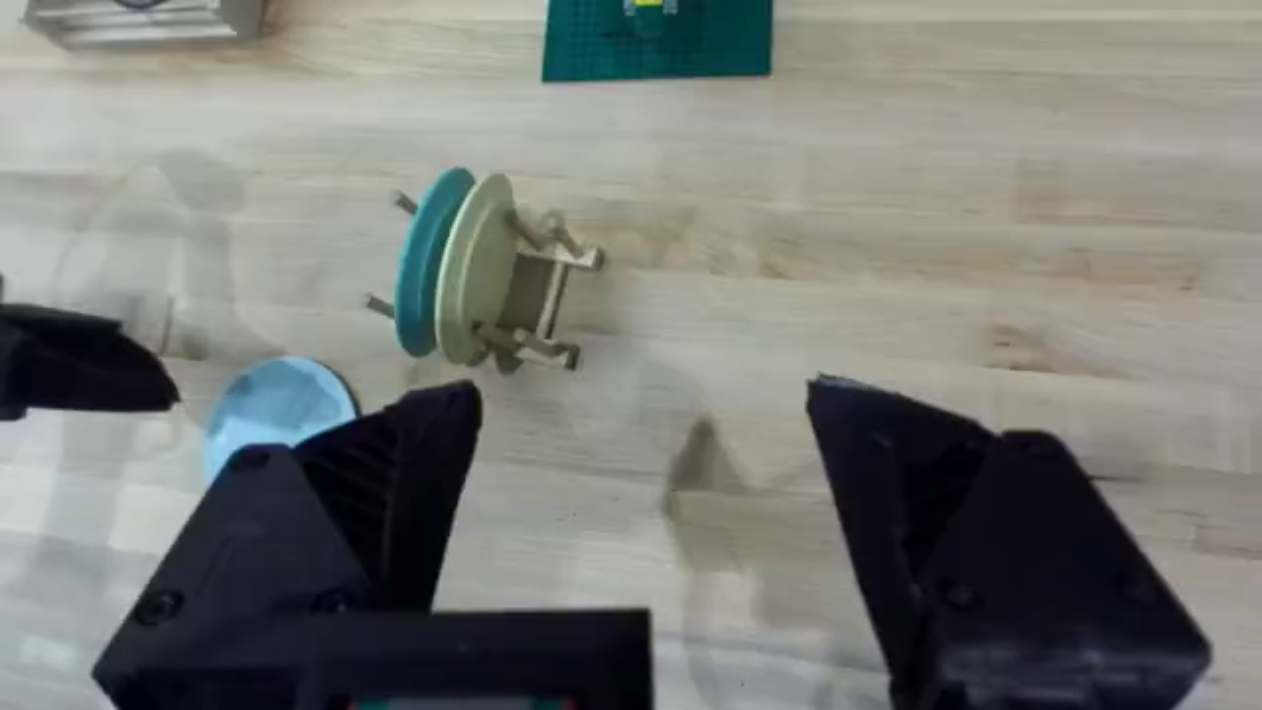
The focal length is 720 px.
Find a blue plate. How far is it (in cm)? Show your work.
Position in the image: (448, 190)
Opposite edges: (406, 347), (449, 171)
Size in pixels = sqrt((449 - 406)^2 + (347 - 171)^2) = 181 px
Actual size: about 10.1 cm
Depth = focal length * actual size / size in pixels = 720 * 10.1 / 181 = 40.2 cm
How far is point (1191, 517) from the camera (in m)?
0.39
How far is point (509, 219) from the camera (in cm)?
42.7
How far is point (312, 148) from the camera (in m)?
0.54
